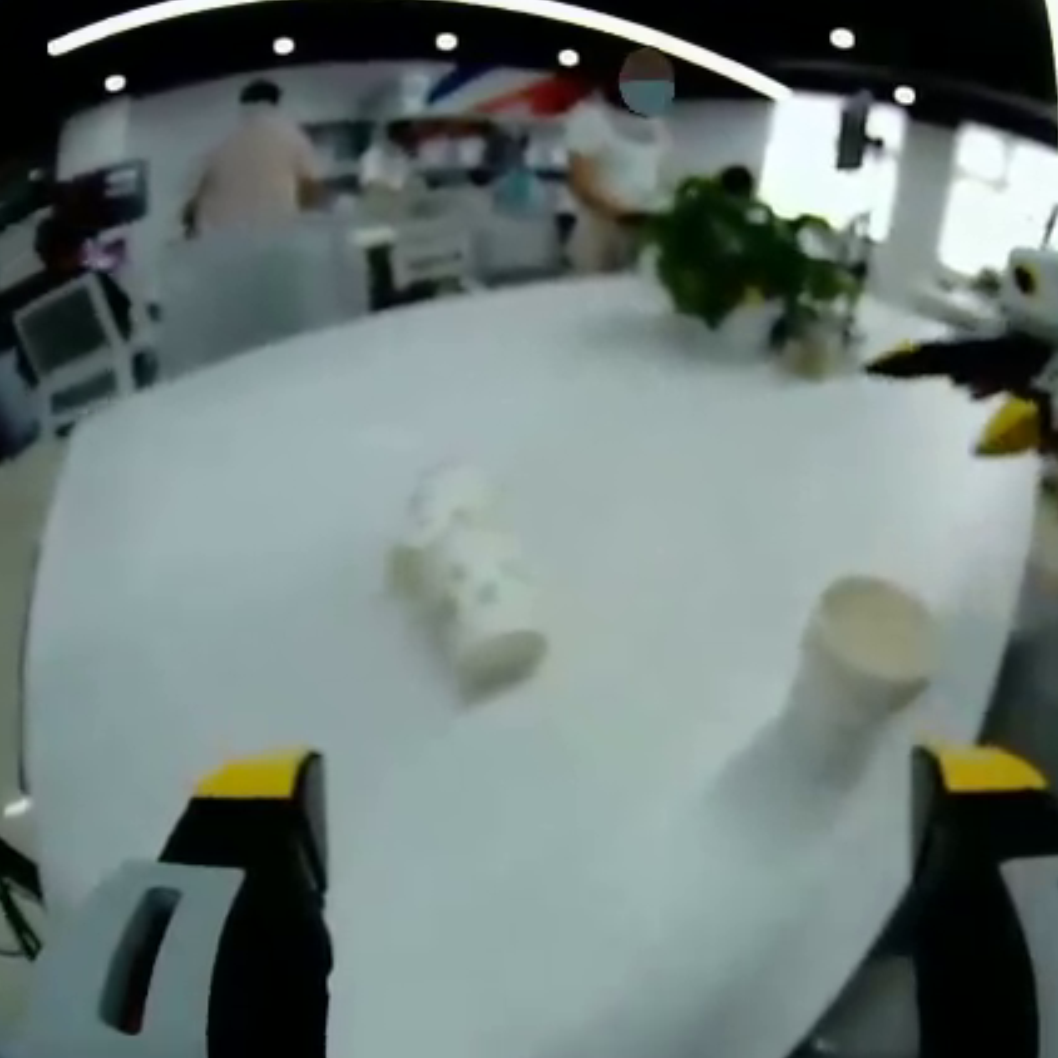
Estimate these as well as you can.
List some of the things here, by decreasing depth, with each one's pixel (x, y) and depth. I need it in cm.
1. computer monitor: [853, 146]; 157.5 cm
2. green potted plant: [720, 254]; 71.5 cm
3. white paper cup: [472, 577]; 31.3 cm
4. white paper cup: [866, 648]; 22.5 cm

